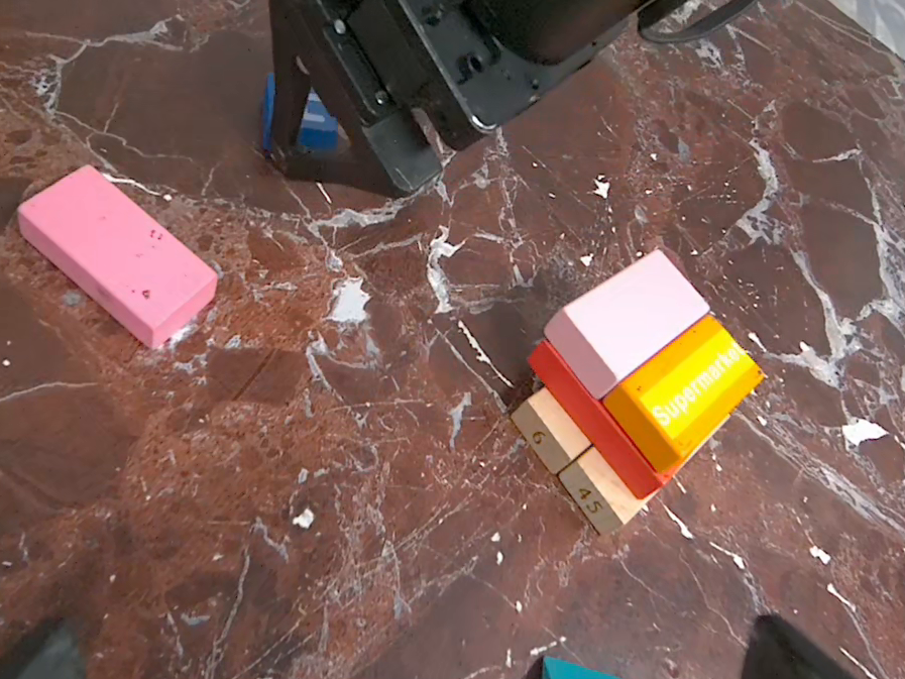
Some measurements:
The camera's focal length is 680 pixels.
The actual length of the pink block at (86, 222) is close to 2.5 inches.
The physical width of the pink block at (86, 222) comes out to 1.2 inches.
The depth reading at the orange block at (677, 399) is 8.9 inches.
